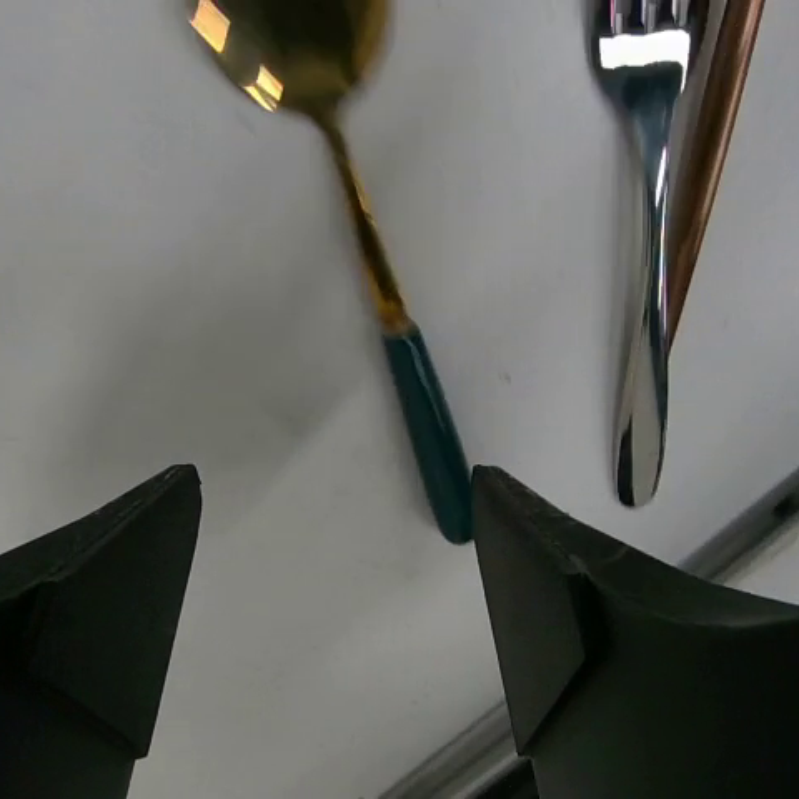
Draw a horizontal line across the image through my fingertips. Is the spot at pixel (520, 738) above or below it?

The spot at pixel (520, 738) appears below the fingertips in the image.

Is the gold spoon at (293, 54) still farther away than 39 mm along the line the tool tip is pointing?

Yes

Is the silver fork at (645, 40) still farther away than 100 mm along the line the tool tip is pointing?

No

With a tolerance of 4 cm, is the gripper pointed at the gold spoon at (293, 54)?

No

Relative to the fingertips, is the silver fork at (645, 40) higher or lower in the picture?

In the picture, the silver fork at (645, 40) appears higher than the fingertips.

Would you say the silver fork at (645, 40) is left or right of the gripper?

Hmm, right.

